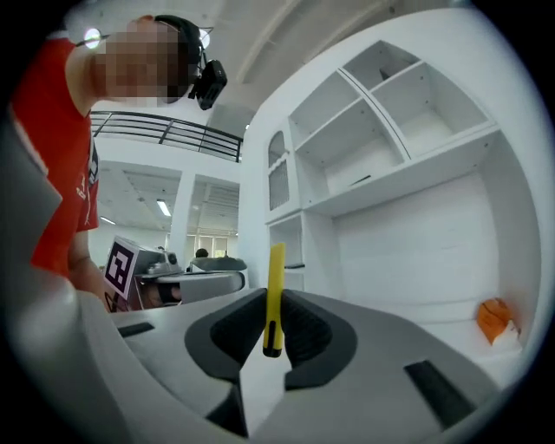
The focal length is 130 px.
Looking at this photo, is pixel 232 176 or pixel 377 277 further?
pixel 232 176

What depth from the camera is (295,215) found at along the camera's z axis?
0.557m

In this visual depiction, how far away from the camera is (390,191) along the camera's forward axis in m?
0.358

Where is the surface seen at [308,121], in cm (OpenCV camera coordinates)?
(18.5, -63.1, 71.2)

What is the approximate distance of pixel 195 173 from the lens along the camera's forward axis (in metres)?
1.704

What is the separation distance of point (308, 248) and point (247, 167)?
179.8cm

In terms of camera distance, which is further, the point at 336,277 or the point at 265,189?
the point at 265,189

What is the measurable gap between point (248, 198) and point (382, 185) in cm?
156.1

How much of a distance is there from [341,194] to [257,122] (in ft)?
7.442

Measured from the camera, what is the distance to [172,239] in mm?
1368

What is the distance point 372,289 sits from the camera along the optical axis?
1.451 feet

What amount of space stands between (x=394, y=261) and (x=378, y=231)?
13.6 centimetres

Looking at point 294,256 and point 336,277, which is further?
point 294,256

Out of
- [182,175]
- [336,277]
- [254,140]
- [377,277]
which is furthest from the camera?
[254,140]

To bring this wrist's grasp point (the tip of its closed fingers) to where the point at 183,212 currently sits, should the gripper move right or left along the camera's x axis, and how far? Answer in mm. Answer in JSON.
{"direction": "left", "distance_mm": 1273}

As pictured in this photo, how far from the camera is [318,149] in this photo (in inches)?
23.06

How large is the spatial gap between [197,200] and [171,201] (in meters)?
0.776

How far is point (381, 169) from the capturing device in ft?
1.538

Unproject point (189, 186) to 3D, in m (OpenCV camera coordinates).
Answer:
(-1.284, -0.493, 1.629)

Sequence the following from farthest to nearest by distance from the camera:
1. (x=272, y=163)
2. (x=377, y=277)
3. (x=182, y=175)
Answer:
1. (x=182, y=175)
2. (x=272, y=163)
3. (x=377, y=277)

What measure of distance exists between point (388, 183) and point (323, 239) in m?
0.339

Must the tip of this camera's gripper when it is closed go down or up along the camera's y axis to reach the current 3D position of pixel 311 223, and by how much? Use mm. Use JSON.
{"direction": "up", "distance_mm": 41}

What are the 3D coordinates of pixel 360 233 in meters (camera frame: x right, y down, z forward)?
(0.362, 0.060, 0.529)

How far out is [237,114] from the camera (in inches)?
112.96

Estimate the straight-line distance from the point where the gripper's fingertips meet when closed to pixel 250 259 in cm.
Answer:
143.1

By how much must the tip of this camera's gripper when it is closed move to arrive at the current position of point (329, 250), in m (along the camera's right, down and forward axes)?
(0.231, 0.081, 0.454)

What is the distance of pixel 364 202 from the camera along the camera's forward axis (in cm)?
45.3
